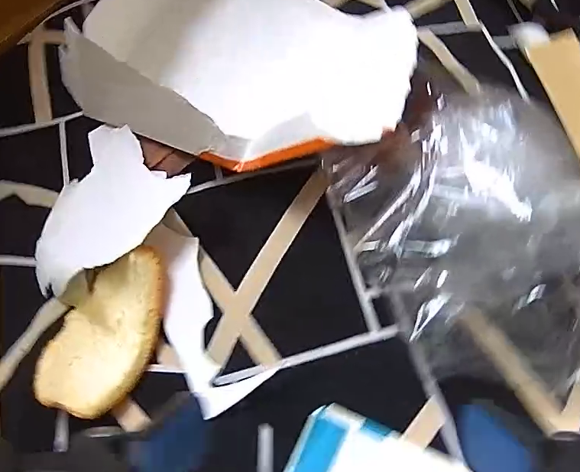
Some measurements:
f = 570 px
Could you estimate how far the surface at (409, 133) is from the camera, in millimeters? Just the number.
197
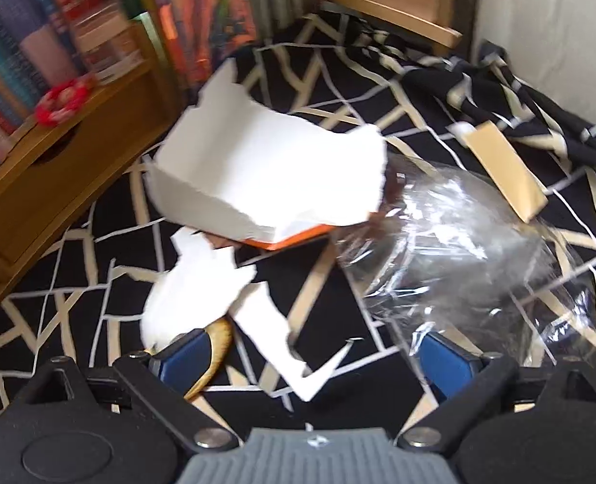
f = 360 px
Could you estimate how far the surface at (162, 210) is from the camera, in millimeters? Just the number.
236
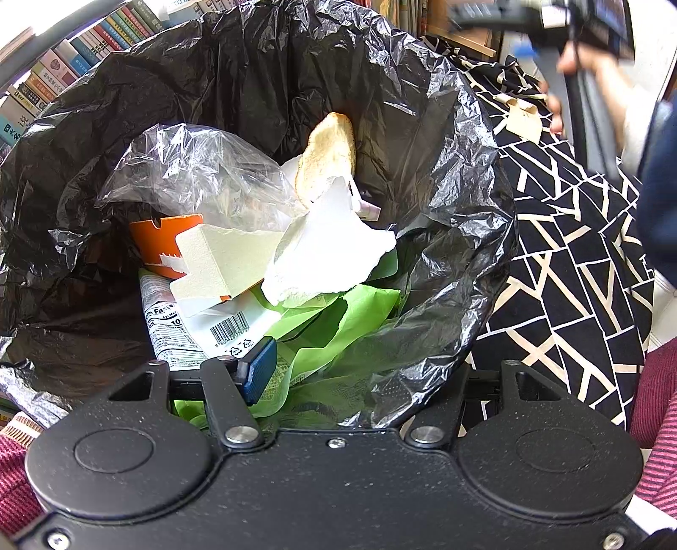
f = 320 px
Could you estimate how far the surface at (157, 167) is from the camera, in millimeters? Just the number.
181
